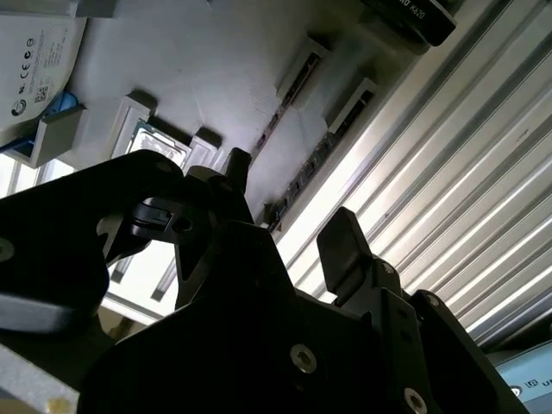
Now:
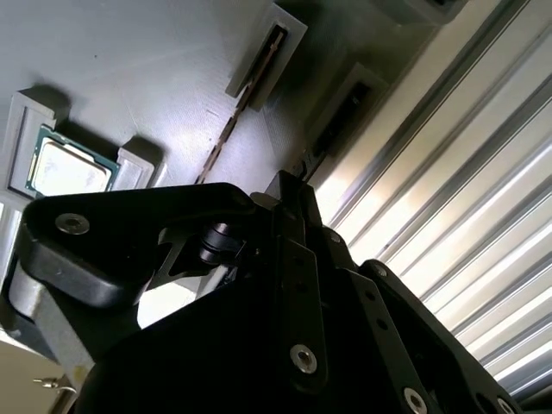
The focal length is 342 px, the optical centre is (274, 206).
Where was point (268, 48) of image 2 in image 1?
[307, 68]
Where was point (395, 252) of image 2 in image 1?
[392, 219]
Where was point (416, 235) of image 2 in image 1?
[408, 205]
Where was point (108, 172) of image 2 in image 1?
[183, 153]
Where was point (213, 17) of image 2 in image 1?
[265, 44]
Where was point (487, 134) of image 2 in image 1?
[460, 127]
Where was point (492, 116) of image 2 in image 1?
[462, 114]
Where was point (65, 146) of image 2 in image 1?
[154, 134]
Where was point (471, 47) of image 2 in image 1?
[446, 65]
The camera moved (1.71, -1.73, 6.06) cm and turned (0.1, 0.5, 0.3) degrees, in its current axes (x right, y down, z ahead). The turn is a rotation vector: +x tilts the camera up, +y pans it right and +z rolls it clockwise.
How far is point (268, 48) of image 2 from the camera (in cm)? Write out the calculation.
In image 1: (307, 68)
Lens distortion: small
With the camera's turn undone = (307, 68) rotated by (-0.1, -0.5, -0.3) degrees = (303, 69)
Parallax in x = 303 - 268 = 35 px
Pixels from centre = 303 - 274 = 29 px
Depth = (focal length * move right - pixels from centre * move ahead) / parallax = (342 * 1.71 - 29 * 6.06) / 35 = (584.82 - 175.74) / 35 = 409.08 / 35 = 11.7 cm
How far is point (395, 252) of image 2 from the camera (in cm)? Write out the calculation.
In image 1: (392, 219)
Lens distortion: small
With the camera's turn undone = (392, 219) rotated by (-0.1, -0.5, -0.3) degrees = (389, 219)
Parallax in y = 219 - 252 = -33 px
Pixels from centre = 219 - 206 = 13 px
Depth = (focal length * move down - pixels from centre * move ahead) / parallax = (342 * (-1.73) - 13 * 6.06) / (-33) = (-591.66 - 78.78) / (-33) = -670.44 / (-33) = 20.3 cm
